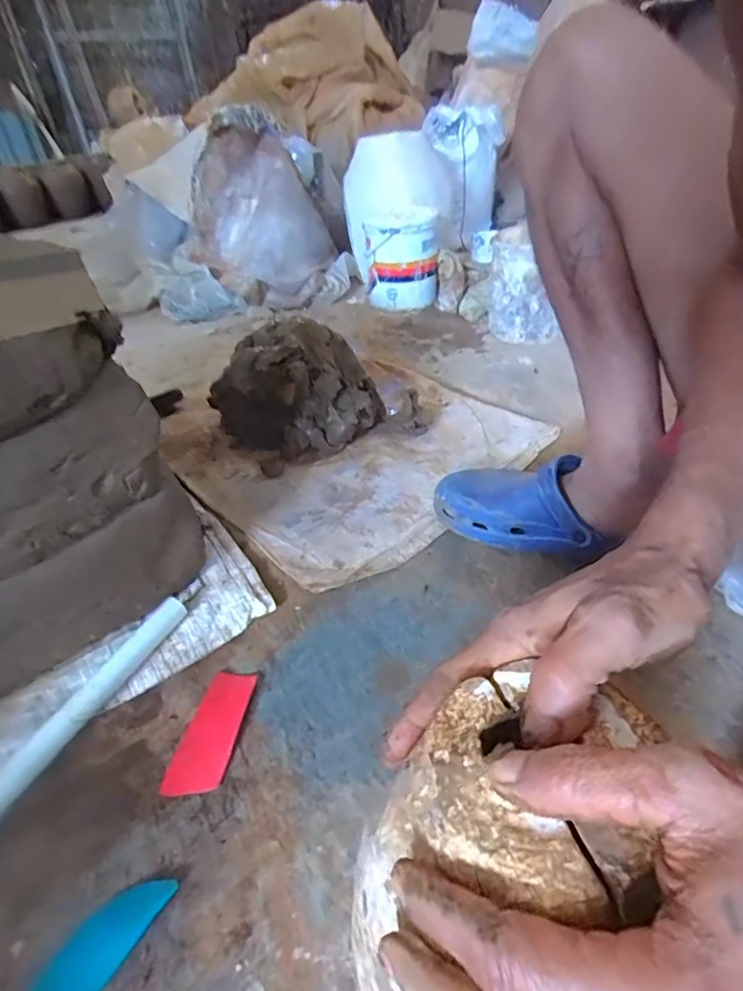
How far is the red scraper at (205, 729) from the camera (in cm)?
45.4
